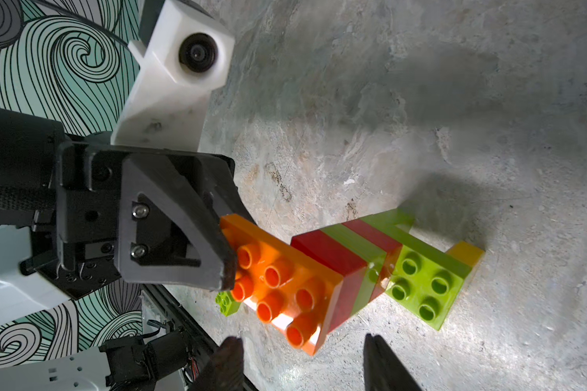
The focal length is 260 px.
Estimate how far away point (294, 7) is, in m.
0.253
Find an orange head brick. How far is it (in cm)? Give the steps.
Pixel: (286, 286)
Endpoints: (254, 310), (291, 246)
Size in pixels = sqrt((291 - 254)^2 + (310 - 246)^2) = 74 px
Actual size ≈ 2.8 cm
Depth = focal length * actual size / size in pixels = 260 * 2.8 / 74 = 9.8 cm
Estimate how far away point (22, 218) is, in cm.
14.8
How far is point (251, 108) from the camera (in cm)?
31.2
